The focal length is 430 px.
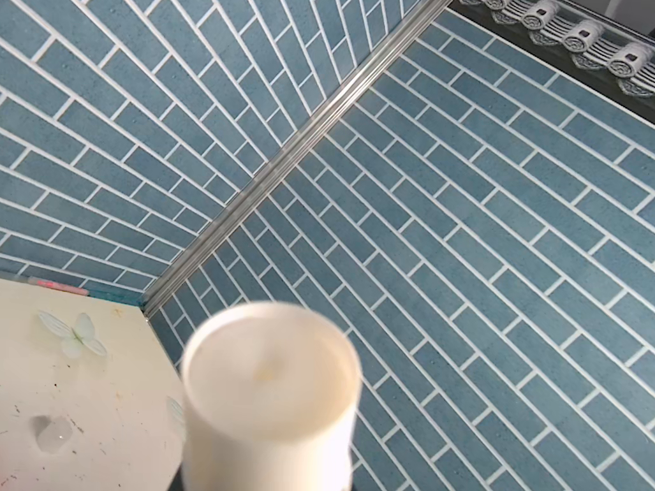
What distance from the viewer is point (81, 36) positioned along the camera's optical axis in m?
0.44

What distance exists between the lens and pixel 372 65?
2.788 feet

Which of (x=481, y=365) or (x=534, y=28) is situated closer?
(x=481, y=365)

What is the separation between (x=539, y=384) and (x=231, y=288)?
530 mm

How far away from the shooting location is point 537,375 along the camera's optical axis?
69.6cm

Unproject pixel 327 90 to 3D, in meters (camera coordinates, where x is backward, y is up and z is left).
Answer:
(-0.834, 0.279, 0.007)

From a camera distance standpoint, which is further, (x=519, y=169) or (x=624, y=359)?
(x=519, y=169)

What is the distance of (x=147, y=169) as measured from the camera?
0.64m

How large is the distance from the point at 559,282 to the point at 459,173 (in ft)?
0.71

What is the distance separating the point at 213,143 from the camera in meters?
0.71

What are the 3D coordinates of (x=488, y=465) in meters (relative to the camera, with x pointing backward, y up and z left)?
(-0.685, -0.297, -0.227)

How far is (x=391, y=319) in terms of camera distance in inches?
29.87

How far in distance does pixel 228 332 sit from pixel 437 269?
0.72 meters

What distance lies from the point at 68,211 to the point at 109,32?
26.1 centimetres

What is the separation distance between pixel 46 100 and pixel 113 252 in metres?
0.31

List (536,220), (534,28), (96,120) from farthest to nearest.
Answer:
(534,28) → (536,220) → (96,120)

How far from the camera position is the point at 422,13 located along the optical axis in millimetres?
851

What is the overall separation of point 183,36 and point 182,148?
0.587ft

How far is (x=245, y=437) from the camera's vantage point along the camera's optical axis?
53 mm

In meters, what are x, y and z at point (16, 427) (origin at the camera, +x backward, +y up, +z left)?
(-0.409, -0.179, 0.326)

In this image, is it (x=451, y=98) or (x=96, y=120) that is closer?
(x=96, y=120)

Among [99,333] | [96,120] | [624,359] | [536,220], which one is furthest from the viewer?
[536,220]

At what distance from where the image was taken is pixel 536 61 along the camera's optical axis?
0.79 m
